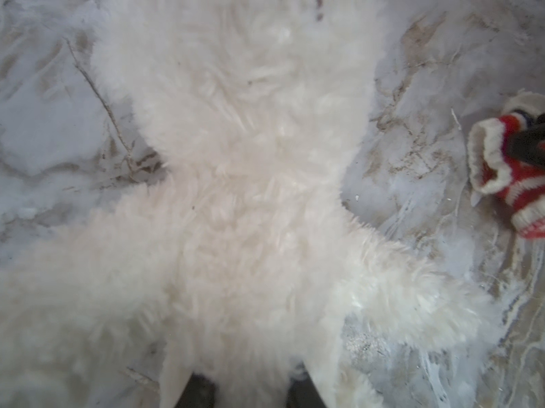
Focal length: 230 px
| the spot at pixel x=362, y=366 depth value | 0.162 m. |
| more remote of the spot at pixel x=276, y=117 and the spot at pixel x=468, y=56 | The spot at pixel x=468, y=56. |
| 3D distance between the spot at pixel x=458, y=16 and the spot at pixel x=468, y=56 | 0.036 m. |
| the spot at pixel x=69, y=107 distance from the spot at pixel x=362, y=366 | 0.266 m. |
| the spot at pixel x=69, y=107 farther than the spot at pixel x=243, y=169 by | 0.072 m. |
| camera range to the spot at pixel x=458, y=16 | 0.231 m. |
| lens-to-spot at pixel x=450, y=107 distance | 0.213 m. |
